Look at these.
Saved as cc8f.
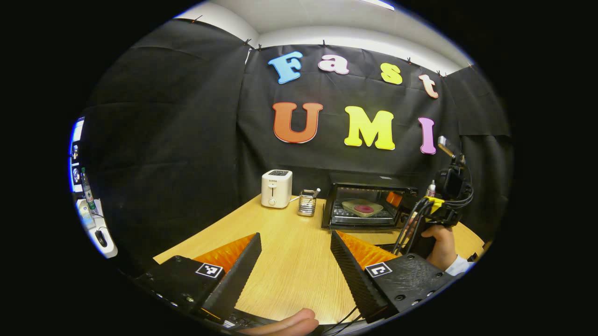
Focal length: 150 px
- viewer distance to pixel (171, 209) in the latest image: 53.7 centimeters
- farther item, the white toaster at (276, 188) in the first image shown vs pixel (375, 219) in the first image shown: The white toaster at (276, 188) in the first image shown
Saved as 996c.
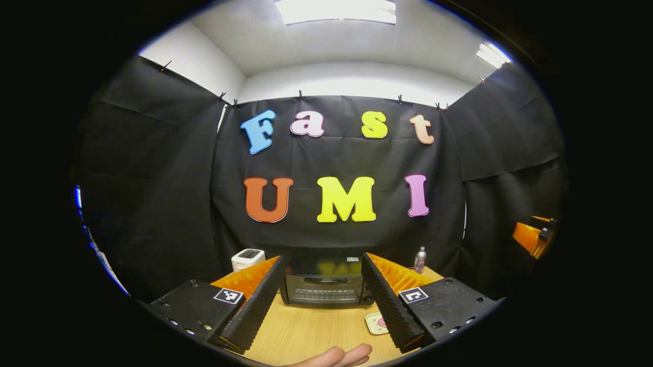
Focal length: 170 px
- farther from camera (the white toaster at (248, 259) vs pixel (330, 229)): Pixel (330, 229)
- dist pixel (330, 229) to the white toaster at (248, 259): 45.8 centimeters
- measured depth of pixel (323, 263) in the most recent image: 53.9 centimeters
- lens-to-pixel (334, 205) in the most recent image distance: 87.9 centimeters
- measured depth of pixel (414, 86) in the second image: 106.5 centimeters
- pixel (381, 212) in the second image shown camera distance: 85.1 centimeters
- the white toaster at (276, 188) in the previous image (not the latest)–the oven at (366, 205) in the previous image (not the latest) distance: 38.7 centimeters
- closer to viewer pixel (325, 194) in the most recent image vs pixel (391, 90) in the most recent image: Pixel (325, 194) in the most recent image
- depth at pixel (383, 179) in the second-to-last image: 51.4 centimeters
